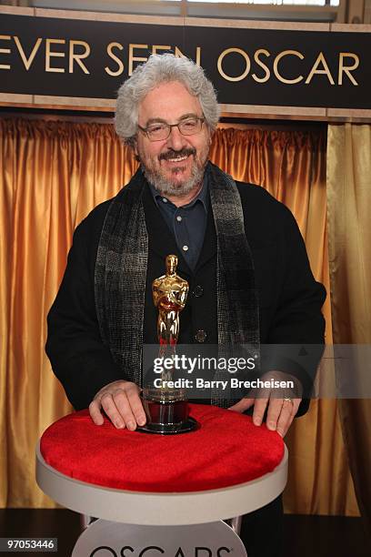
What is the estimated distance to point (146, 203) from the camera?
1450mm

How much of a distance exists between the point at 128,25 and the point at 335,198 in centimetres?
90

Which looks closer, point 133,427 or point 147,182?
point 133,427

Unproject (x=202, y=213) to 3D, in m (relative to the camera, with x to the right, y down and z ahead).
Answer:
(0.04, -0.16, 1.45)

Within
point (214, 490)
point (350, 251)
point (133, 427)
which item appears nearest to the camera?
point (214, 490)

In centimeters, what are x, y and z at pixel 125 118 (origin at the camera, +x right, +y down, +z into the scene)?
(-14, -36, 138)

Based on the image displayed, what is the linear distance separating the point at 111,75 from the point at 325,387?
4.21 ft

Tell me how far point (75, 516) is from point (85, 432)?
4.66ft

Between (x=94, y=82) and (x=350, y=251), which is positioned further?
(x=350, y=251)

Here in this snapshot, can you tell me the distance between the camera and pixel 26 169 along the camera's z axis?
7.54 feet

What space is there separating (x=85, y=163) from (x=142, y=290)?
1.09m

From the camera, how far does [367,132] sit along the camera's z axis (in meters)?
2.04

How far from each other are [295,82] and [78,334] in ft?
3.18

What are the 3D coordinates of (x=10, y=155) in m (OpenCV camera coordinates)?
(-0.66, -0.46, 2.28)

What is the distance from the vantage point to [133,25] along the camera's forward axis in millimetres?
1691

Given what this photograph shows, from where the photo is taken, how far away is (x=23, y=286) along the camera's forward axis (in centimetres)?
234

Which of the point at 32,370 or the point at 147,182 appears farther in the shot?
the point at 32,370

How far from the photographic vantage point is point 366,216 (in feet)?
6.88

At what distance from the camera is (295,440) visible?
7.83 feet

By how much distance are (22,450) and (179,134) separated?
155 centimetres

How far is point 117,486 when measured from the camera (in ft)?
2.63

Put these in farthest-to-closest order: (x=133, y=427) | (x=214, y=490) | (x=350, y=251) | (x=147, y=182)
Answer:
(x=350, y=251)
(x=147, y=182)
(x=133, y=427)
(x=214, y=490)

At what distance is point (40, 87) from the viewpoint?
172cm
